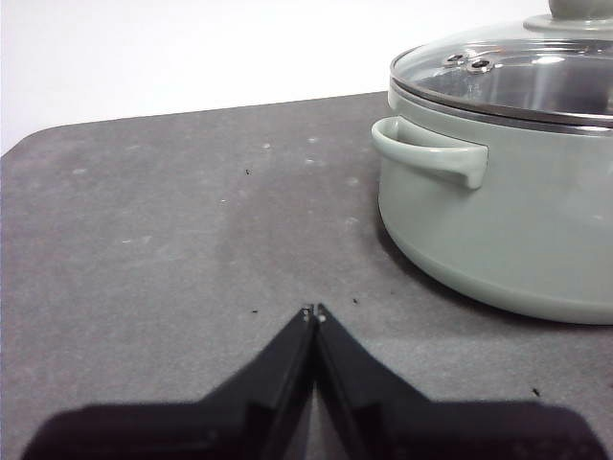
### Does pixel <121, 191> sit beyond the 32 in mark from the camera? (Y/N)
N

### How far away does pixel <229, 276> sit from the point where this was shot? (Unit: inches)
13.6 in

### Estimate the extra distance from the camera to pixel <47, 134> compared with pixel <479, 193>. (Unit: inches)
17.4 in

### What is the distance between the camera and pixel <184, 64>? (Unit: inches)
27.7 in

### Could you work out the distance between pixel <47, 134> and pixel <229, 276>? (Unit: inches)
20.4 in

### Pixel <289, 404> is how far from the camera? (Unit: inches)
3.4 in

